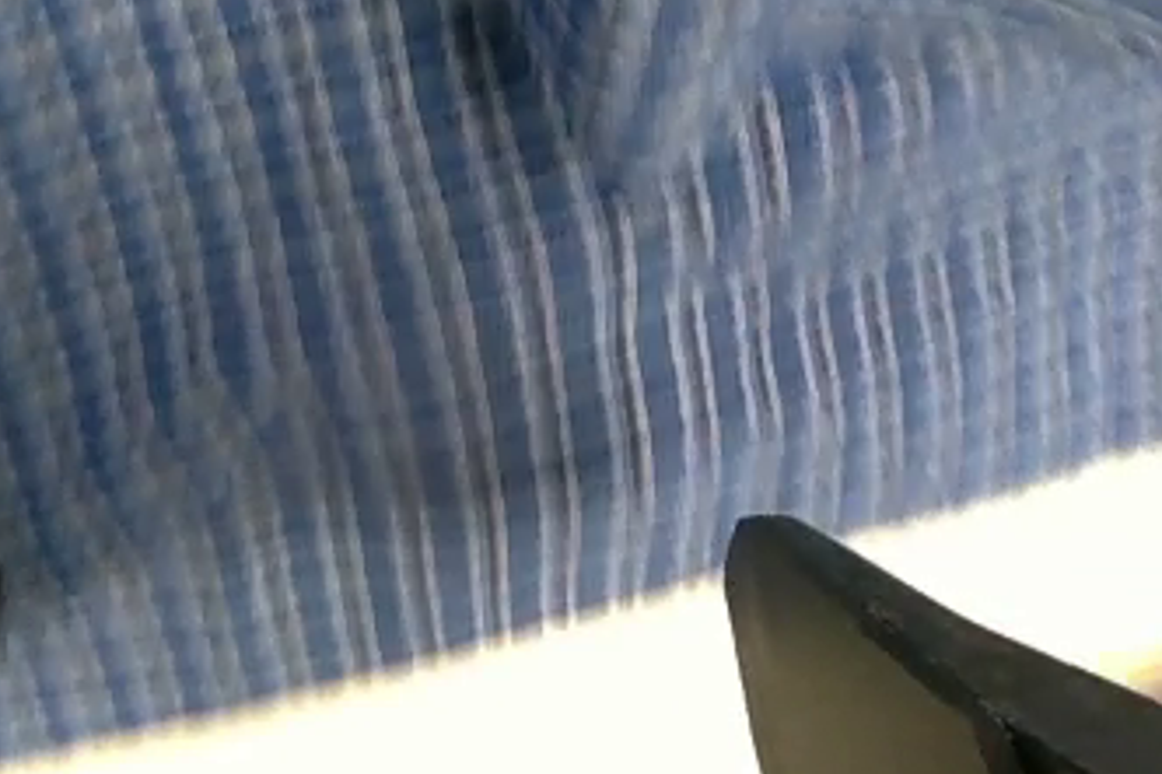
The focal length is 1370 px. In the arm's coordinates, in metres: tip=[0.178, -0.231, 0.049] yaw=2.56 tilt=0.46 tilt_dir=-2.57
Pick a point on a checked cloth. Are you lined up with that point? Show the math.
Checked cloth: pixel (330, 127)
Spot straight below the gripper: (312, 404)
Offset right in the image: about 0.002 m
Offset up in the image: about 0.040 m
Image right, in the arm's axes = (cos(yaw), sin(yaw)) = (cos(2.56), sin(2.56)) = (-0.836, 0.549)
Image up, in the arm's axes = (-sin(yaw), cos(yaw)) = (-0.549, -0.836)
Move = offset right * image right + offset up * image up = 0.002 * (-0.836, 0.549) + 0.040 * (-0.549, -0.836) = (-0.024, -0.032) m
Target = tip + move = (0.178, -0.231) + (-0.024, -0.032) = (0.154, -0.263) m
Length of the move = sqrt((-0.024)^2 + (-0.032)^2) = 0.040 m
Lined up (within 0.02 m)? 0.040 >= 0.02, so no
